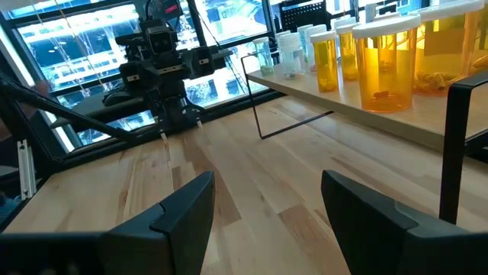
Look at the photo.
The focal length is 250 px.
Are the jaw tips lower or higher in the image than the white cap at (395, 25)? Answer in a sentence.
The jaw tips are lower in the image.
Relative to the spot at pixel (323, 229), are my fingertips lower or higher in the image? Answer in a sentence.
In the image, the fingertips appear higher than the spot at pixel (323, 229).
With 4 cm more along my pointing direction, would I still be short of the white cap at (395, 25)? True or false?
True.
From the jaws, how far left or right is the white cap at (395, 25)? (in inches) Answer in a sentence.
In the left-right direction, the white cap at (395, 25) is displaced from the claw by 3.5 in right.
